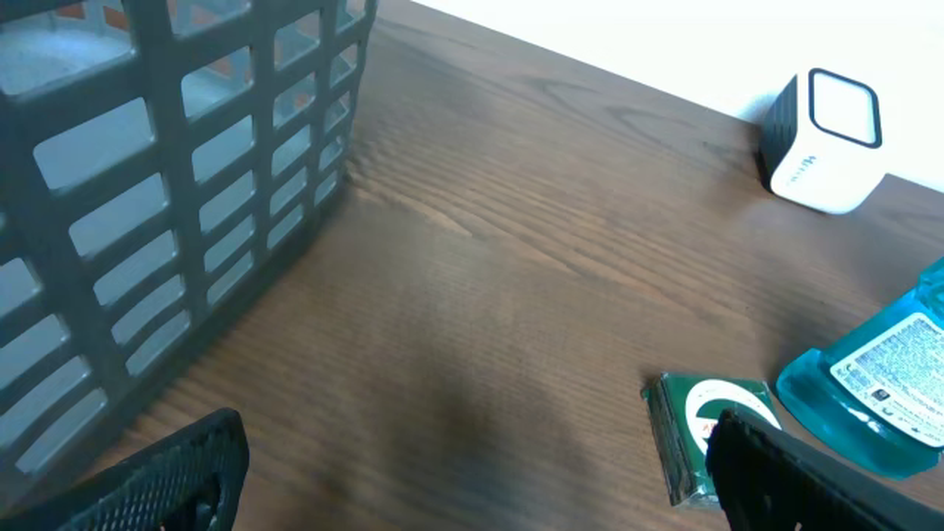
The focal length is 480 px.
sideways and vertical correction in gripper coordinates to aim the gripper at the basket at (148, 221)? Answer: 9.0 centimetres to the left, 2.5 centimetres up
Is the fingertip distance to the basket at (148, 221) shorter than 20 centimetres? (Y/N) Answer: Y
